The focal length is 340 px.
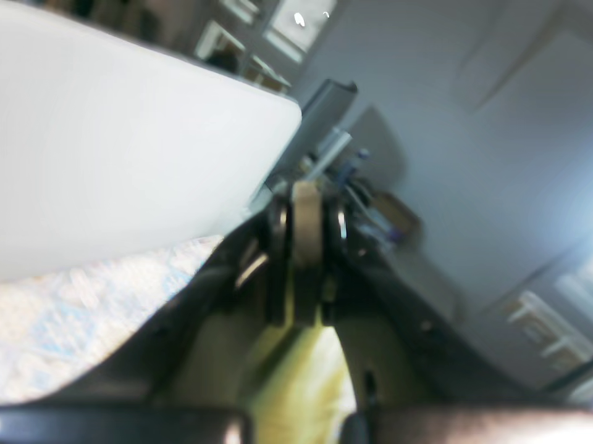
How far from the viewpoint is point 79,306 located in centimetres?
60.4

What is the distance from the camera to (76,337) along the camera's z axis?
0.561 meters

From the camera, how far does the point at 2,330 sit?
1.670 ft

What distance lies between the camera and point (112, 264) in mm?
705

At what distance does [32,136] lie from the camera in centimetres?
41.4

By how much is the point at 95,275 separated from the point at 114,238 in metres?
0.084

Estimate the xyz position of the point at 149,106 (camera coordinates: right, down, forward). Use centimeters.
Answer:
(-21.4, -16.9, 49.6)

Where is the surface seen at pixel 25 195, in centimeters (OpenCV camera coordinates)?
(-37.1, -3.7, 46.6)

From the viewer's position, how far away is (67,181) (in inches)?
19.56

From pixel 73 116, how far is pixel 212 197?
0.378m

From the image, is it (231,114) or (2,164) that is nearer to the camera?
(2,164)

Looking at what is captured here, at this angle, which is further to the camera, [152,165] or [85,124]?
[152,165]

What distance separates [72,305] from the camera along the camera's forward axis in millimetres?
598

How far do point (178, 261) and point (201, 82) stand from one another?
44.4cm

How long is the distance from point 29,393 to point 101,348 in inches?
4.39

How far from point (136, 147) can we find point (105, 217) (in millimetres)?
156

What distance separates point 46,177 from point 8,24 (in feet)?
0.677

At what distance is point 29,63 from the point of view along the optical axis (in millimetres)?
355

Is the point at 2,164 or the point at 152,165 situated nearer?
the point at 2,164

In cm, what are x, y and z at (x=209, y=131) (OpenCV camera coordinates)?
(-15.9, -16.7, 62.1)

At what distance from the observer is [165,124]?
538 millimetres
